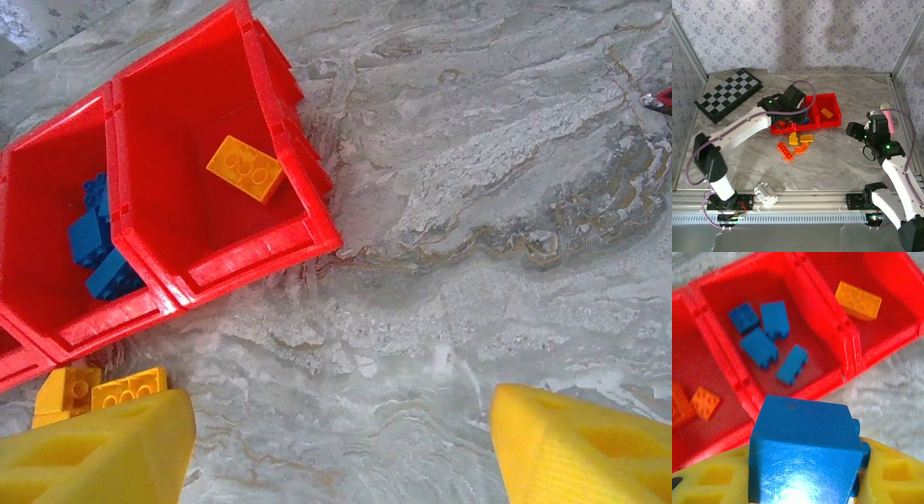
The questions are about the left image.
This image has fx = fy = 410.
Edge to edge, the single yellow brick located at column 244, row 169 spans 3 centimetres.
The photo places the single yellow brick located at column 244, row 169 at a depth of 30 centimetres.
